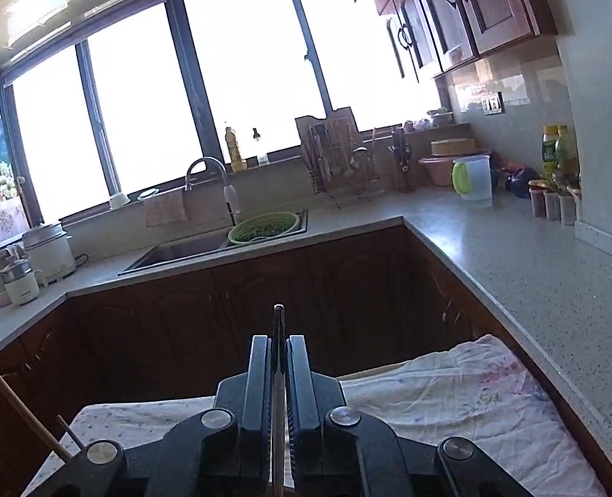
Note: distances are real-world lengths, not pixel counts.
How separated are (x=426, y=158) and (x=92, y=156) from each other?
1868 mm

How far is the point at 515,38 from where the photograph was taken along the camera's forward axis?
64.3 cm

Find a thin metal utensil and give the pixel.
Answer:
(278, 431)

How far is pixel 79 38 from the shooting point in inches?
65.89

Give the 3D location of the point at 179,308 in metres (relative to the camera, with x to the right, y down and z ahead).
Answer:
(-0.485, 0.233, 1.358)

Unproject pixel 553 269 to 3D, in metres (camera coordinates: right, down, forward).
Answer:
(0.481, 0.039, 0.599)

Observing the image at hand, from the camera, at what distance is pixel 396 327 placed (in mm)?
1360

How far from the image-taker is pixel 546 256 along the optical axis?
658mm

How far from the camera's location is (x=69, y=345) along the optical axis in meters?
1.30

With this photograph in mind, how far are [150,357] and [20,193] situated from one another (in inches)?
60.22

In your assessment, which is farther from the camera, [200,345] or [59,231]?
[59,231]

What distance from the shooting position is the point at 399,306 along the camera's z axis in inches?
52.53

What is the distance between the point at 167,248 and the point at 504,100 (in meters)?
1.66

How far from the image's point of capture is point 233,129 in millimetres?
1715

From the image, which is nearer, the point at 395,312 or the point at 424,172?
the point at 395,312

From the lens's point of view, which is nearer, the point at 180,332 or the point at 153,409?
the point at 153,409

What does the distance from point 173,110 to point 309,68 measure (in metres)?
0.78

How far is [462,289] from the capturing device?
30.10 inches
